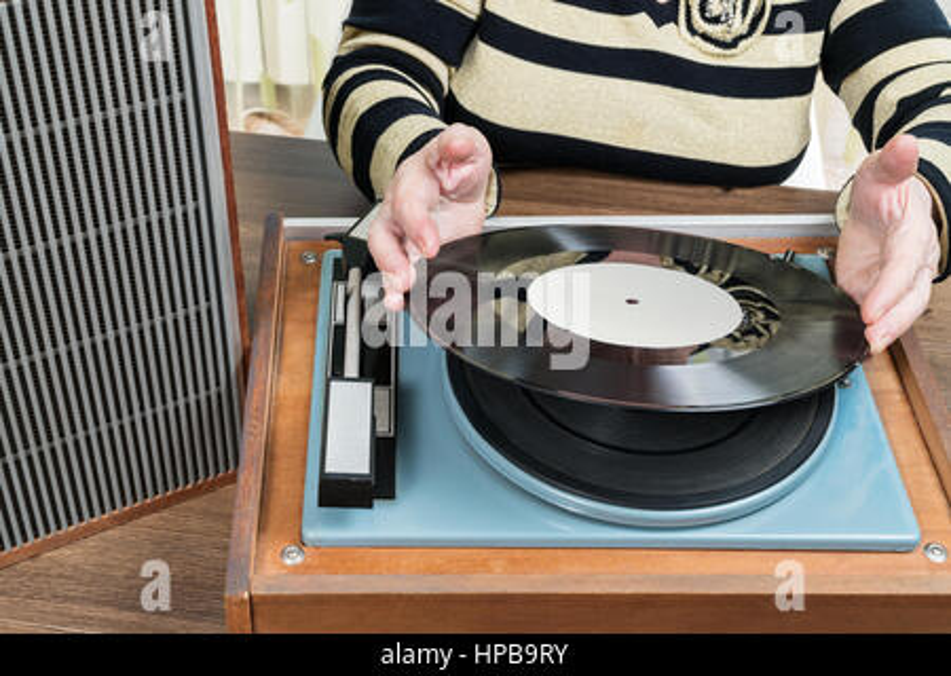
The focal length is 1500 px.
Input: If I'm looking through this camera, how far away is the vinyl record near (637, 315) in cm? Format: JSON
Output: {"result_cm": 80.9}
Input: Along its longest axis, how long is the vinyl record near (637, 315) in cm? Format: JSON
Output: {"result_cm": 24.7}
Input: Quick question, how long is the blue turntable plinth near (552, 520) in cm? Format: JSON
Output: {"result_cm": 31.6}
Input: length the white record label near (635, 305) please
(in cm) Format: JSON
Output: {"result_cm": 11.8}
